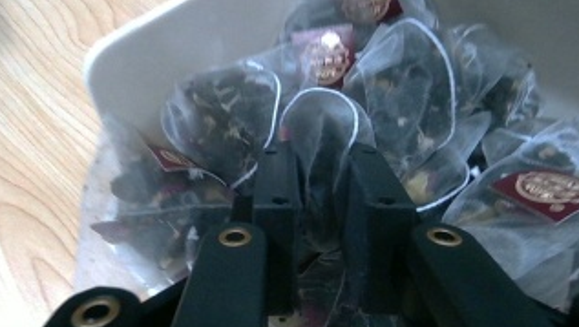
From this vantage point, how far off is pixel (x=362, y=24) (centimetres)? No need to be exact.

~13 cm

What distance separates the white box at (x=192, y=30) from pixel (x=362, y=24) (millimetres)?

~54 mm

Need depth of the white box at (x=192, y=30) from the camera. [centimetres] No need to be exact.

~12 cm

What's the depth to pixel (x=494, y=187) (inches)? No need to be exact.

~3 in

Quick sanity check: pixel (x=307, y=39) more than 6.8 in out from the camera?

no

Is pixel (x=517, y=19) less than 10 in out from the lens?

yes

